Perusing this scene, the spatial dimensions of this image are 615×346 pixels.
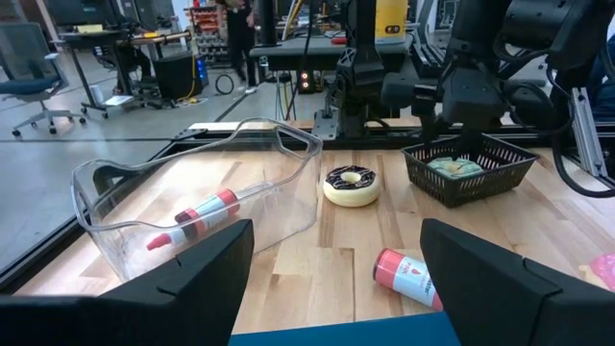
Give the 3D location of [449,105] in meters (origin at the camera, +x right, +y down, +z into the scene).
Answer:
(0.145, -0.074, 0.323)

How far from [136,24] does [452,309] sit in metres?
4.84

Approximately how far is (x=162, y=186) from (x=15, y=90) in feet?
13.83

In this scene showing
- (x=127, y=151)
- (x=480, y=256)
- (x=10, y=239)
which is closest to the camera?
(x=480, y=256)

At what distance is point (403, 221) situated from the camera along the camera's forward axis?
401 millimetres

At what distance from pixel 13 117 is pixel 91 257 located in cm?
520.6

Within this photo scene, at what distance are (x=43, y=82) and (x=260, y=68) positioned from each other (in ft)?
12.48

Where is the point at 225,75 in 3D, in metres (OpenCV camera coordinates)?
(-1.324, -1.564, 4.836)

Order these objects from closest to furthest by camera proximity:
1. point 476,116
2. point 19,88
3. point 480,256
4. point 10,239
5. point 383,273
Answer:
point 480,256, point 383,273, point 476,116, point 10,239, point 19,88

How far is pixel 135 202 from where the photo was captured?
48.5 cm

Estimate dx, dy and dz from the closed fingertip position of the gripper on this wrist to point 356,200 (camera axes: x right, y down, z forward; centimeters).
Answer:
(5.2, 1.4, 31.4)

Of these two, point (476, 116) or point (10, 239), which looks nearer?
point (476, 116)

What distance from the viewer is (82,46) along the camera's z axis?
357.0cm

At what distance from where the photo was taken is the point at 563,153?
0.54m

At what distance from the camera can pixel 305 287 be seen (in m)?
0.32

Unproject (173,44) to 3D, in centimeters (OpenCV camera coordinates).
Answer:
(-206.1, -197.5, 465.2)

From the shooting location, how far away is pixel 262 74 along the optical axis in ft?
3.42

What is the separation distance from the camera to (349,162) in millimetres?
558

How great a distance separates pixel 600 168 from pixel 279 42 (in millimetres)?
889

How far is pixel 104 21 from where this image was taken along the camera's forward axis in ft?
11.76

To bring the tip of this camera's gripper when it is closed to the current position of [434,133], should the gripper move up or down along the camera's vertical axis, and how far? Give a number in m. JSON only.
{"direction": "up", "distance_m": 0.076}

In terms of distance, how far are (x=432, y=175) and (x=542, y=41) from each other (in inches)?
7.61

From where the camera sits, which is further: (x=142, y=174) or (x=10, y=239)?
(x=10, y=239)

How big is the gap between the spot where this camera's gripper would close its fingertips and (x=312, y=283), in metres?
0.23

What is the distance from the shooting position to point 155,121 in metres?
3.70

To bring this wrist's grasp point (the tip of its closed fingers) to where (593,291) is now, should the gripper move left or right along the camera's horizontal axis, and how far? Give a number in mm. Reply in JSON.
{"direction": "right", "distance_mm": 45}
